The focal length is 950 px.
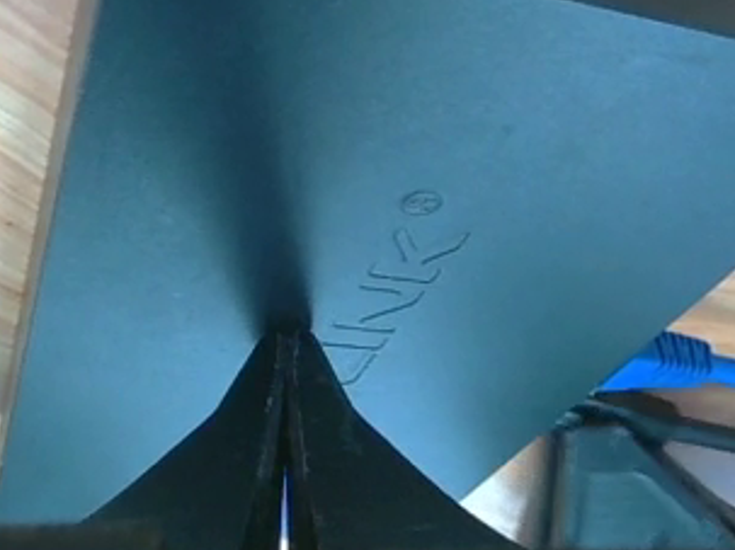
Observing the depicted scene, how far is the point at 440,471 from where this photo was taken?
0.193m

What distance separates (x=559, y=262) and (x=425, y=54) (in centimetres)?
4.6

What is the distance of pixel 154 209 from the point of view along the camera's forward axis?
11.6 cm

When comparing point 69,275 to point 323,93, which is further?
point 69,275

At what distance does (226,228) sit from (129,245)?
0.51 inches

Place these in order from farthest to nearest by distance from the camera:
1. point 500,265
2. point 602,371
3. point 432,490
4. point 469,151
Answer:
1. point 602,371
2. point 500,265
3. point 469,151
4. point 432,490

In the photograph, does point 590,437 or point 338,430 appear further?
point 590,437

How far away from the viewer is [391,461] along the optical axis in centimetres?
9.4

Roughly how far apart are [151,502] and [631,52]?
6.8 cm

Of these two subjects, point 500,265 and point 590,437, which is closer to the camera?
point 500,265

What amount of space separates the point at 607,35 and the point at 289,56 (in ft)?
0.110

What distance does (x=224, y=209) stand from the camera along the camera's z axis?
0.385 ft

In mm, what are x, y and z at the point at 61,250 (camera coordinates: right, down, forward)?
(-40, -3, 120)

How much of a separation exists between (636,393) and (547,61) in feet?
0.471

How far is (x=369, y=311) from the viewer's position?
14.1 cm

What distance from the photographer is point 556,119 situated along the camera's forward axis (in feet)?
0.363

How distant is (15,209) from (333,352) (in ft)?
0.186

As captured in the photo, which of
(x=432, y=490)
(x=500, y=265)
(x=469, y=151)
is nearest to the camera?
(x=432, y=490)

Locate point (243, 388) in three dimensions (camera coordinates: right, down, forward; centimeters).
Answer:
(-1.5, 1.4, 11.6)

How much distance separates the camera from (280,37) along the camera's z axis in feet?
0.313

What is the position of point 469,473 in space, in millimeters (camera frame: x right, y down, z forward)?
(20, 40, 196)

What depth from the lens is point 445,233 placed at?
0.416 ft

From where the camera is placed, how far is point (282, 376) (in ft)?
0.397
